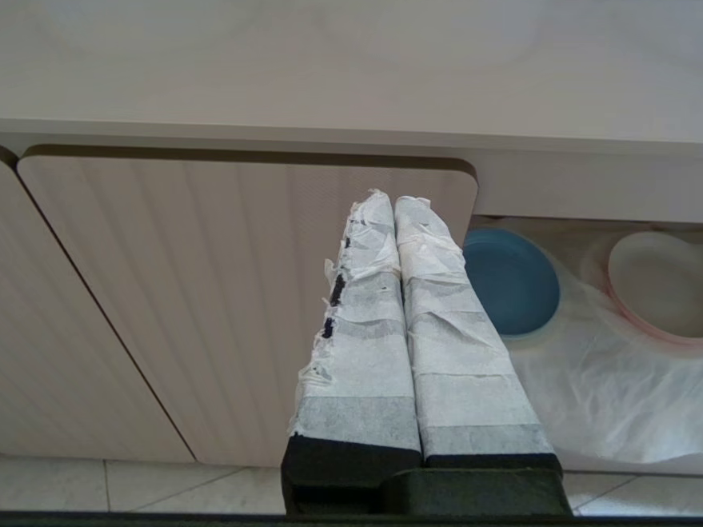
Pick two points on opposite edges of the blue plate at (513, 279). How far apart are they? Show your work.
True size ≈ 17.9 cm
Opposite edges: (488, 229), (538, 328)
Apparent size = √((538 - 488)² + (328 - 229)²) = 111 px
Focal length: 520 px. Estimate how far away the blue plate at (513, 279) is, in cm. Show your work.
Depth = focal length × true size / apparent size = 520 × 17.9 / 111 = 83.9 cm
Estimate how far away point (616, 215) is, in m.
0.48
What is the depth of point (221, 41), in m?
0.50
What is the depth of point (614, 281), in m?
0.82
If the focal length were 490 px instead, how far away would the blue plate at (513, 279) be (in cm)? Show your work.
Depth = focal length × true size / apparent size = 490 × 17.9 / 111 = 79.0 cm
